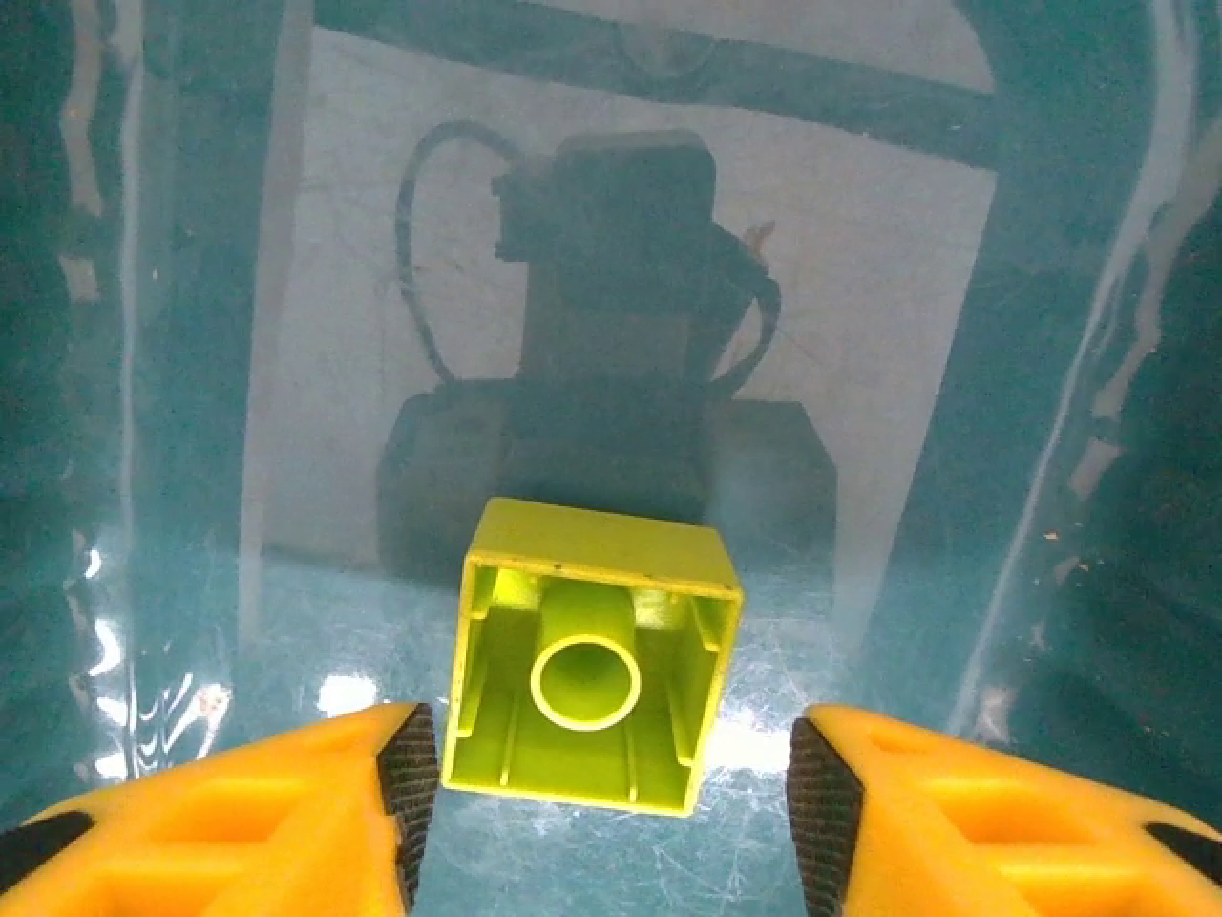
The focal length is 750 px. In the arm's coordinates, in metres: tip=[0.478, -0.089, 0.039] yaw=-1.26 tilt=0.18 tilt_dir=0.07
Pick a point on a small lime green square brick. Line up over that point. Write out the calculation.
Small lime green square brick: at (596, 616)
Where the gripper would land: (611, 737)
Gap right in the image ≈ -0.001 m
Gap up in the image ≈ 0.015 m
Image right, in the arm's axes = (cos(yaw), sin(yaw)) = (cos(-1.26), sin(-1.26)) = (0.306, -0.952)
Image up, in the arm's axes = (-sin(yaw), cos(yaw)) = (0.952, 0.306)
Move = gap right × image right + gap up × image up = -0.001 × (0.306, -0.952) + 0.015 × (0.952, 0.306) = (0.014, 0.006) m
Target = tip + move = (0.478, -0.089) + (0.014, 0.006) = (0.492, -0.083) m
Distance to move = √(0.014² + 0.006²) = 0.015 m
Already lined up (within 0.02 m)? 0.015 < 0.02, so yes
